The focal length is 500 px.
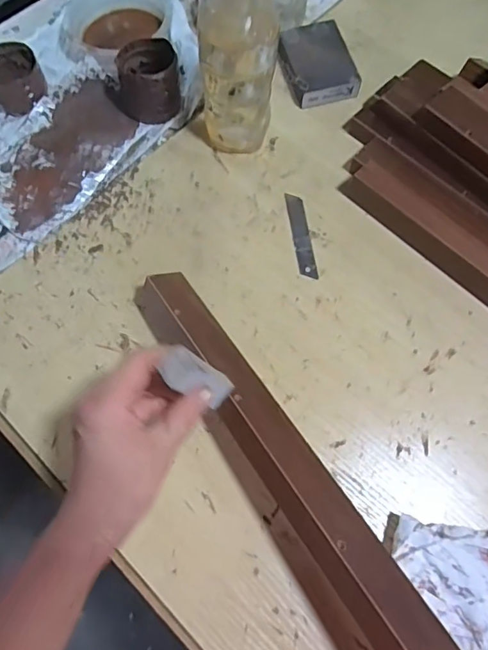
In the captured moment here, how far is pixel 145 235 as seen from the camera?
1.700 ft

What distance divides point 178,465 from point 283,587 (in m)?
0.129

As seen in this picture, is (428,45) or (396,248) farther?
(428,45)

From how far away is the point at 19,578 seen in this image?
298 millimetres

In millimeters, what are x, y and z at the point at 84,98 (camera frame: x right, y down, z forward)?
(-188, -267, 588)

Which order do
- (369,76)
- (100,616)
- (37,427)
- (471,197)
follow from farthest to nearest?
(100,616) > (369,76) > (471,197) > (37,427)

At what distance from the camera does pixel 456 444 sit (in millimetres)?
438

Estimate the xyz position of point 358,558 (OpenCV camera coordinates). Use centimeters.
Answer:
(7.7, 15.8, 33.6)

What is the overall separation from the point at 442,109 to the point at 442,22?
0.232 m

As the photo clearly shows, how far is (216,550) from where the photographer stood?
0.410m

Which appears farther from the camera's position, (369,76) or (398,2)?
(398,2)

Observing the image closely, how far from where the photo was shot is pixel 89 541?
301 millimetres

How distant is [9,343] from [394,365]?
1.203 feet

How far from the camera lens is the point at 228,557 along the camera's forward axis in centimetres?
40.8

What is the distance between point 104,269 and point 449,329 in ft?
1.132

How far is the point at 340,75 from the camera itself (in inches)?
22.01

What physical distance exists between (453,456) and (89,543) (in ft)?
1.009

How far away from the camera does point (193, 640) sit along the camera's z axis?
39.1 cm

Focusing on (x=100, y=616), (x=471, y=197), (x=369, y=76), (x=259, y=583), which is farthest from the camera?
(x=100, y=616)

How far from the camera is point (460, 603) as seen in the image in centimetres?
36.4

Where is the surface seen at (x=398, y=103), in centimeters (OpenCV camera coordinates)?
(15.8, -22.7, 50.9)

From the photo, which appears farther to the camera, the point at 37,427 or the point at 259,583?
the point at 37,427

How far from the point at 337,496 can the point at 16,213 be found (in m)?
0.440
